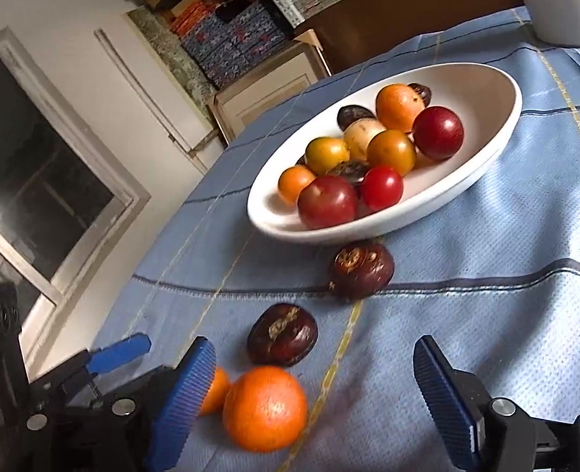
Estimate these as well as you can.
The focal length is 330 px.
### Pick the farther one: the surface at column 89, row 342 or the surface at column 560, row 305. Use a full sentence.
Between the surface at column 89, row 342 and the surface at column 560, row 305, the object deeper in the scene is the surface at column 89, row 342.

### How much distance separates the camera from the surface at column 91, row 190? Use inches. Use a full sentence.
In camera coordinates, the surface at column 91, row 190 has a depth of 49.8 inches.

### Does the surface at column 413, row 419 lie beyond 11 inches of the camera?
nope

### Can you tell if the surface at column 205, row 241 is closer to the camera than the surface at column 519, row 121?
nope

